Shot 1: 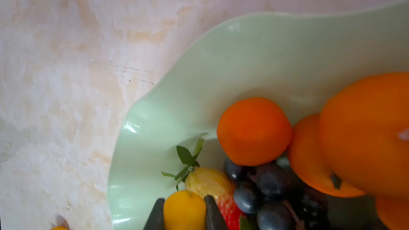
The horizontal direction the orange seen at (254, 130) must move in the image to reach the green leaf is left.
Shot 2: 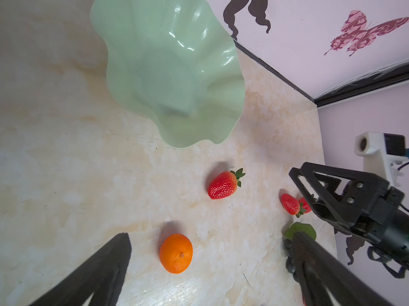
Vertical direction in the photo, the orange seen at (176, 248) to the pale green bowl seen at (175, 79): up.
